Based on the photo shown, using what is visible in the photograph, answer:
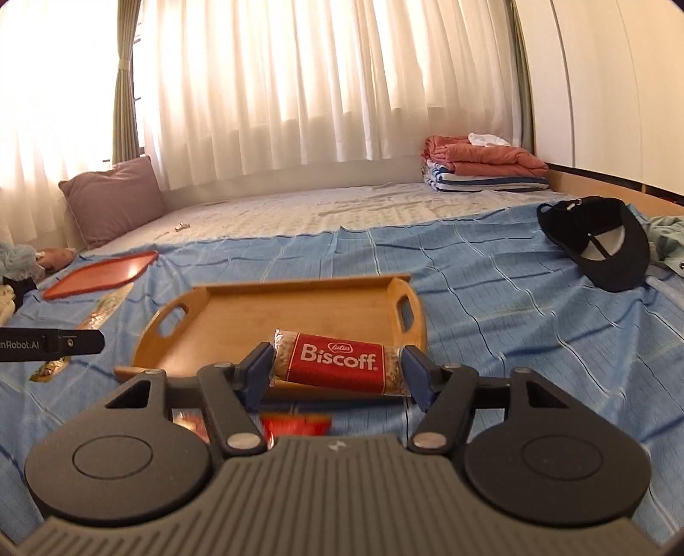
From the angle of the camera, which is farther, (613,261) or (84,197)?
(84,197)

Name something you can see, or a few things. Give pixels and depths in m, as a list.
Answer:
- black cap [602, 244]: 0.528 m

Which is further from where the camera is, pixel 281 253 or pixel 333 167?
pixel 333 167

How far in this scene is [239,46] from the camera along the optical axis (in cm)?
137.4

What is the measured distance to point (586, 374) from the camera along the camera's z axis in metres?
0.255

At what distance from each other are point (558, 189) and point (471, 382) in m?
1.532

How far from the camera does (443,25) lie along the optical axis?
1.297 metres

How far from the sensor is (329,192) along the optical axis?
1562 mm

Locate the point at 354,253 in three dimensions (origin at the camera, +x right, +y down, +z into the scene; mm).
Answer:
(30, -39, 634)

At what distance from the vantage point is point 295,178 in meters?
1.684

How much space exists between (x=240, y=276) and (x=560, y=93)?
1439 mm

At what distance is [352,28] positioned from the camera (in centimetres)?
131.6

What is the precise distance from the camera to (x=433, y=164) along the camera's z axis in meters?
1.471

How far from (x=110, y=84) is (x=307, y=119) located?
4.067ft

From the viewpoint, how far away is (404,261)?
2.014ft

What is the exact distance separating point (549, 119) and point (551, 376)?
1414 mm

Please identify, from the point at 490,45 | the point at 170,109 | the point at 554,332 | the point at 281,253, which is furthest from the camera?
the point at 170,109

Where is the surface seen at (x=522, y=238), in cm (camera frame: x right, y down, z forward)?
(42.8, -8.1, 65.8)
